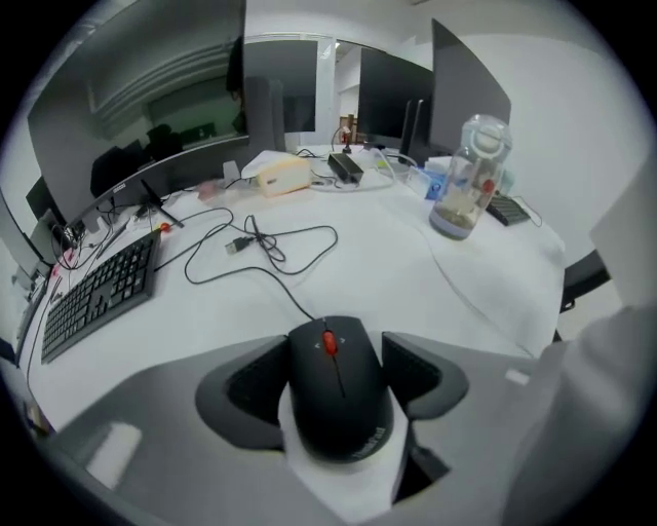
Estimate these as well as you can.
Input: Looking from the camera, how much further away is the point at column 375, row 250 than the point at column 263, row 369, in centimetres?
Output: approx. 11.0 cm
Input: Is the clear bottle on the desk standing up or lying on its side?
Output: Standing upright
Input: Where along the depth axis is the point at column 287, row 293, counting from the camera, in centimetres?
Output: approx. 13.9 cm
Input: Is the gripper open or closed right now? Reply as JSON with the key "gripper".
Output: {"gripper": "open"}
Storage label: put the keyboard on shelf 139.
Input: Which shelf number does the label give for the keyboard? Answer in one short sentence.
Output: The label says shelf 139.
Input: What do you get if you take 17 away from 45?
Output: Twenty-eight (28)
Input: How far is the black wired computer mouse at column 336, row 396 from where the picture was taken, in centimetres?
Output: approx. 7.5 cm
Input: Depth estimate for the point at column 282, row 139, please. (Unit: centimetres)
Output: approx. 34.3 cm
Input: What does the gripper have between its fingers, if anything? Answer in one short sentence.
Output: A black computer mouse with a red scroll wheel is between its fingers.
